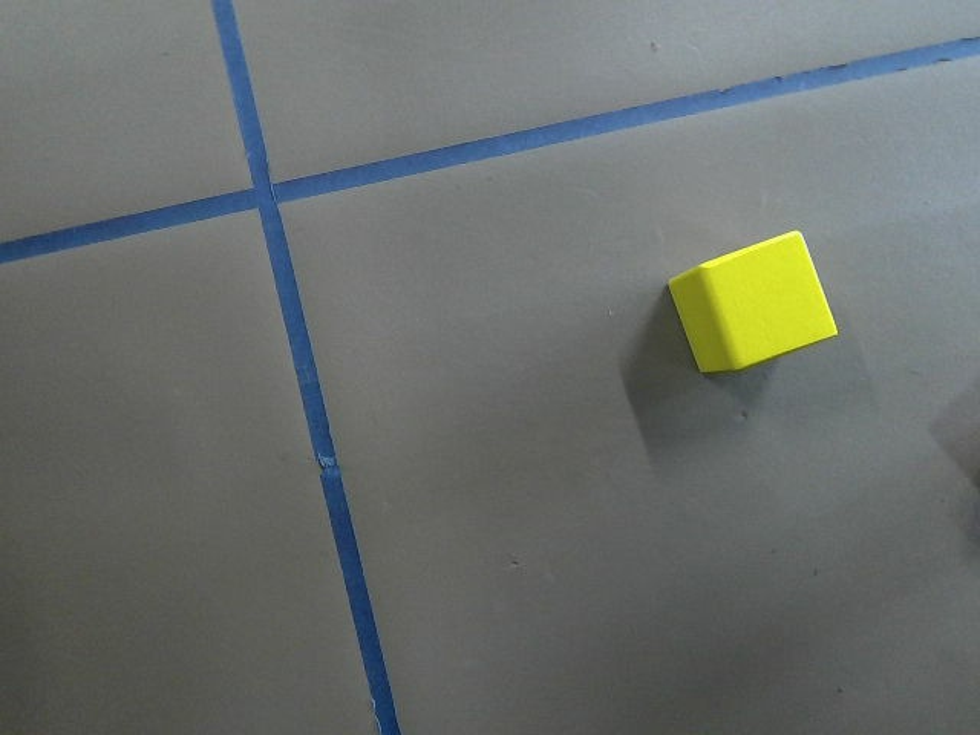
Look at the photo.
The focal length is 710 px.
How wide should I open the fingers to get around the yellow block? Use cm. Digits only. -> 6.3
